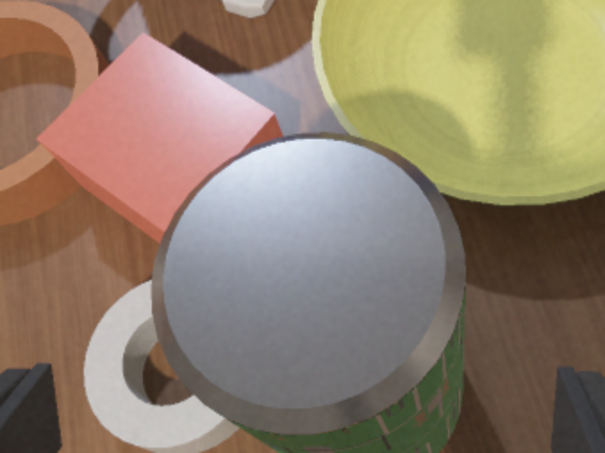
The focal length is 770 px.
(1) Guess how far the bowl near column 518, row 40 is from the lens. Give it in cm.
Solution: 30.9 centimetres
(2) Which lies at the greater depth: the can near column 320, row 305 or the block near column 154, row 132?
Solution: the block
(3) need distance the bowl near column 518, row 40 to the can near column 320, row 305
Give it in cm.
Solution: 19.9 centimetres
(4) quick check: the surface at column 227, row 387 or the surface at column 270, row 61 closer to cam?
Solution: the surface at column 227, row 387
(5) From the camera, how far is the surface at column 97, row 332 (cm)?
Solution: 27.5 centimetres
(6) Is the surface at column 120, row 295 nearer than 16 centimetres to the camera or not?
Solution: no
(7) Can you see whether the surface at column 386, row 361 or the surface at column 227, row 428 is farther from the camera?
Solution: the surface at column 227, row 428
